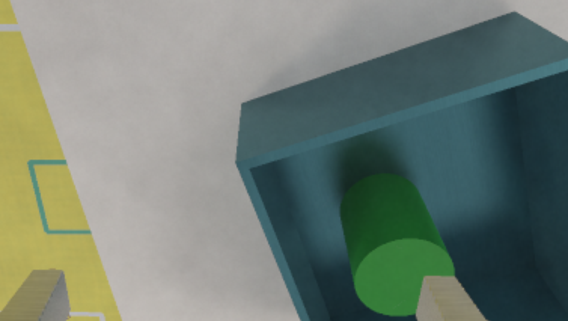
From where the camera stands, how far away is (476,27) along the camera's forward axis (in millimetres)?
304

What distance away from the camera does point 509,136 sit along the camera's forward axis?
0.335m

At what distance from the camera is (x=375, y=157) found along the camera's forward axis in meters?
0.339

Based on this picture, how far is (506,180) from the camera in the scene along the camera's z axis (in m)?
0.348

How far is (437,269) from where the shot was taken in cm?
29.0

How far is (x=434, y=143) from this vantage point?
0.336 m

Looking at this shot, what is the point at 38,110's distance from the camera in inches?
12.68

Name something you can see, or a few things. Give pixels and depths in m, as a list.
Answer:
- cylinder (390, 243): 0.282 m
- bin (467, 177): 0.346 m

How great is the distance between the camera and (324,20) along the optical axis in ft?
1.003
